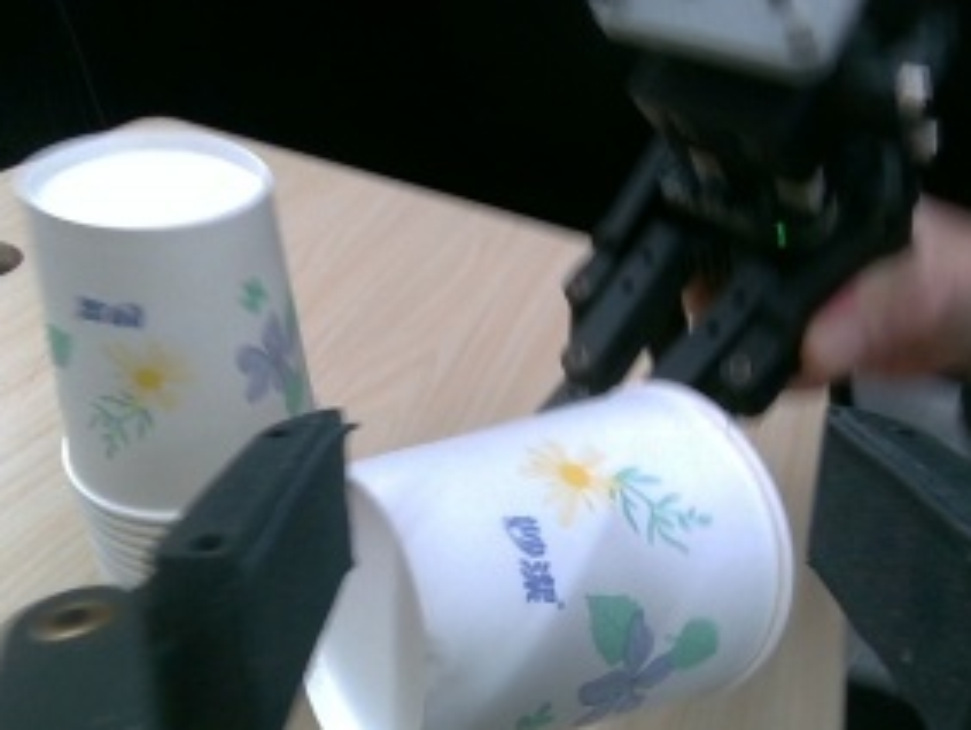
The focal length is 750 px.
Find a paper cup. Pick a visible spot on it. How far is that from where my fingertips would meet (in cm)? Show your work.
Where the fingertips would meet: pixel (573, 459), depth ≈ 11.4 cm
Paper cup: pixel (566, 590), depth ≈ 13.7 cm
Ahead = object depth - fingertip depth = 13.7 - 11.4 = 2.3 cm
Right of the fingertips ≈ 0.1 cm
Down from the fingertips ≈ 2.6 cm
Straight-line distance = √(ahead² + right² + down²) = √(2.3² + 0.1² + 2.6²) = 3.5 cm
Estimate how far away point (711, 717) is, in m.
0.285
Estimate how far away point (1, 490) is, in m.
0.319
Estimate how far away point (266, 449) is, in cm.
8.4
